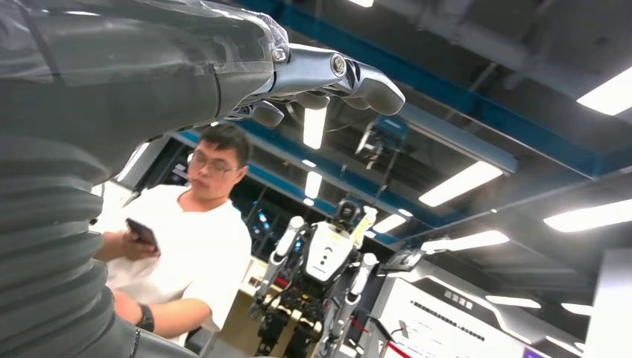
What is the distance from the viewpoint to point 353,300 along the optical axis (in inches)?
88.97

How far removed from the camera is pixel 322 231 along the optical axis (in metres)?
2.361

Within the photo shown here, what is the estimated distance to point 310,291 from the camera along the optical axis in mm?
2329
